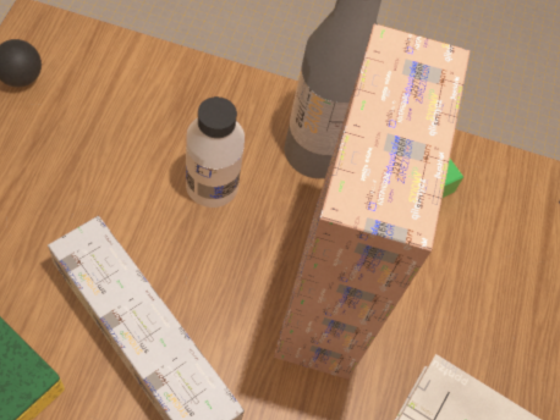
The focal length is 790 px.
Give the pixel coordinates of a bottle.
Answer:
(335, 62)

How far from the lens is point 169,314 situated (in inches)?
23.46

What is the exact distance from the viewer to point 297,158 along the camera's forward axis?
0.695 m

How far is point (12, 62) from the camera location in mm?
687

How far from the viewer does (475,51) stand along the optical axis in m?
1.635

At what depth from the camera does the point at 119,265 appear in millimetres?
610

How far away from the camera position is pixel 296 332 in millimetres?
568

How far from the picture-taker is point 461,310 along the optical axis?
2.178 feet

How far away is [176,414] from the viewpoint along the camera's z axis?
0.561 meters

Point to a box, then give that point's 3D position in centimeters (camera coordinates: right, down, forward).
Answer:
[147,336], at (-9.9, 9.4, 58.6)
